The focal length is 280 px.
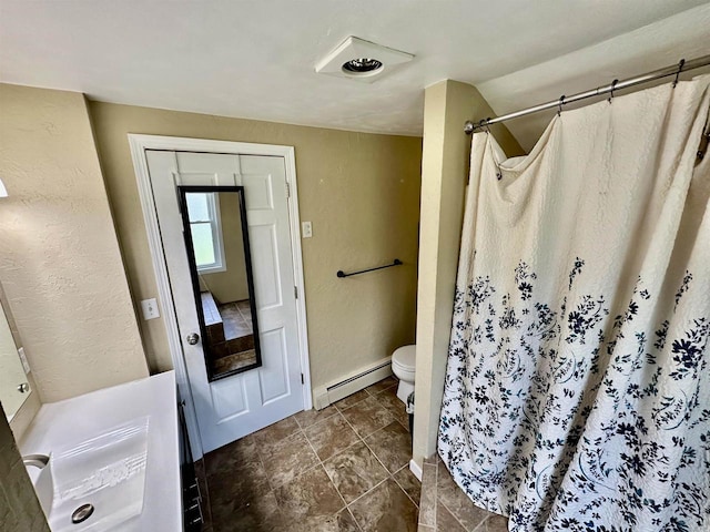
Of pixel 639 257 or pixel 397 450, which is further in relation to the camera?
pixel 397 450

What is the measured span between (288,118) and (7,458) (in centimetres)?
173

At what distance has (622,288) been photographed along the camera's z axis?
0.96 m

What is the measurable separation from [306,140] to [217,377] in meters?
1.65

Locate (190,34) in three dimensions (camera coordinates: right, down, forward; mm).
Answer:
(-477, -669, 823)

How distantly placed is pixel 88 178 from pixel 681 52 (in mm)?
2264

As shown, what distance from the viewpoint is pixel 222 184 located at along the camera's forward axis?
1649mm

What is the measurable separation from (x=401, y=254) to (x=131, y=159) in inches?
76.2

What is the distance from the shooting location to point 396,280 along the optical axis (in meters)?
2.58

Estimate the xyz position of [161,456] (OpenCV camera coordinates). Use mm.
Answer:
(-707, 695, 1039)

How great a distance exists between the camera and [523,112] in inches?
43.1

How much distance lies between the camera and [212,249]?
5.54ft

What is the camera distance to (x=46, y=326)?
4.13 feet

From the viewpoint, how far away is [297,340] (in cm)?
212

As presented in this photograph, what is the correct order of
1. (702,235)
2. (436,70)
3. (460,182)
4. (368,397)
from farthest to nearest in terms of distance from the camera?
(368,397) → (460,182) → (436,70) → (702,235)

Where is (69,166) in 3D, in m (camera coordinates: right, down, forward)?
(-1.22, -0.42, 1.21)

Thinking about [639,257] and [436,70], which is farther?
[436,70]

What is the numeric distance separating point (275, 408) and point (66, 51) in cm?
216

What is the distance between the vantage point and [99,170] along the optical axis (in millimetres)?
1265

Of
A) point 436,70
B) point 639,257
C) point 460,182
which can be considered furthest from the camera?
point 460,182

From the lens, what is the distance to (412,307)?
2.76 metres

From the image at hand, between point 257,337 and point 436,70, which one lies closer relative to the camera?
point 436,70

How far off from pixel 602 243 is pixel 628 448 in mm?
690
